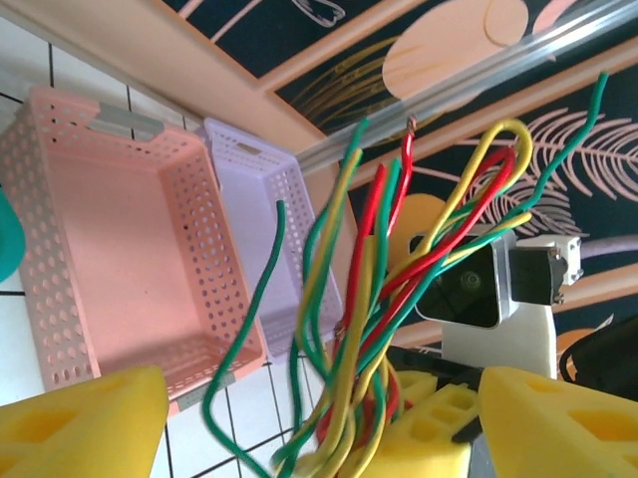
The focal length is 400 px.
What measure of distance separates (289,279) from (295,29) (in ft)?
1.35

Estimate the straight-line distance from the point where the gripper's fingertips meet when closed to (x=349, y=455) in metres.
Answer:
0.04

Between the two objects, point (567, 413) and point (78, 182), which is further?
point (78, 182)

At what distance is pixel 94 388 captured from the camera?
7.8cm

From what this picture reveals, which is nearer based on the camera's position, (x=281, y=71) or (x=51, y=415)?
(x=51, y=415)

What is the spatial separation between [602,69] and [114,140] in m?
0.76

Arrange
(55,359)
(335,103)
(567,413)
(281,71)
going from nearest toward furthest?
1. (567,413)
2. (55,359)
3. (281,71)
4. (335,103)

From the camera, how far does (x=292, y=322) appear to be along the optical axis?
2.256 ft

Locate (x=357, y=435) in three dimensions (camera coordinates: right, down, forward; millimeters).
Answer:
(12, 57, 115)

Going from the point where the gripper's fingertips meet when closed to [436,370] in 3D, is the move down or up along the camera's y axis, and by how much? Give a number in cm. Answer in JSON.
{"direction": "down", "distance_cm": 2.4}

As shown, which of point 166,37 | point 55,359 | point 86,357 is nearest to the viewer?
point 86,357

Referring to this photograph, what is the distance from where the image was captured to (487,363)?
182 mm

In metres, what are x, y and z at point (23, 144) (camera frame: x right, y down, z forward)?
(-0.244, -0.080, 0.324)

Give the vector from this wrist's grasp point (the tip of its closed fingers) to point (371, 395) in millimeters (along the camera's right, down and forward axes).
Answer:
(15, 13, 26)

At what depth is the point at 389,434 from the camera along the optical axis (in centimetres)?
12.2

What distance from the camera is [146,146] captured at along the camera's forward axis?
46.4 cm

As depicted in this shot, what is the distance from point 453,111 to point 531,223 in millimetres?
267

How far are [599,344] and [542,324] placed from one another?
0.07m

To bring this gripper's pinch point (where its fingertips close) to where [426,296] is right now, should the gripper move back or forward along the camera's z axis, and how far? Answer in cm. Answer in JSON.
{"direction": "forward", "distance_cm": 9.4}

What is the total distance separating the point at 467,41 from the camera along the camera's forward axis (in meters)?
0.67

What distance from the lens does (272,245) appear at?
71.7 centimetres

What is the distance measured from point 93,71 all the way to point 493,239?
53.2 cm

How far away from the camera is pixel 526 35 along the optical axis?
2.266 ft

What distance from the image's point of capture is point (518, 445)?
0.251ft

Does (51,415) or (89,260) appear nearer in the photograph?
(51,415)

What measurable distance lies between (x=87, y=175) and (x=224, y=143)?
0.21 m

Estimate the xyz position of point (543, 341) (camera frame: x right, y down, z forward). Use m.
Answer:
(0.097, 0.043, 0.167)
